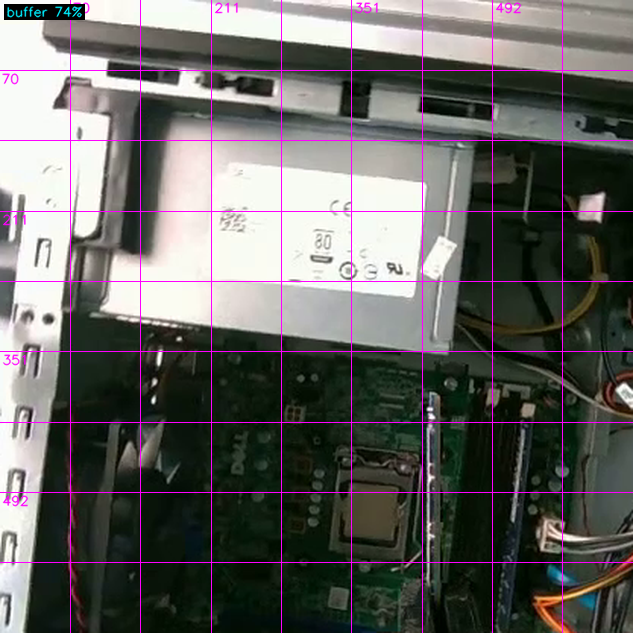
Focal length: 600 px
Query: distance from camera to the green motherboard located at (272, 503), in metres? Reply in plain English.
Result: Approximately 0.37 meters.
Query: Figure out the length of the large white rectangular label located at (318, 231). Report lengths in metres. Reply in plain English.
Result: It comes to about 0.08 meters.
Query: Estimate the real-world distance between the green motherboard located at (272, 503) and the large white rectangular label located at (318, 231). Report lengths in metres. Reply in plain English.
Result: Just about 0.20 meters.
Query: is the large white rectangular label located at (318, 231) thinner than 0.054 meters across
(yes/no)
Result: Yes.
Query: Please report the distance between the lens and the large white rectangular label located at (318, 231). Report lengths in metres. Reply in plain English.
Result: Estimated at 0.22 meters.
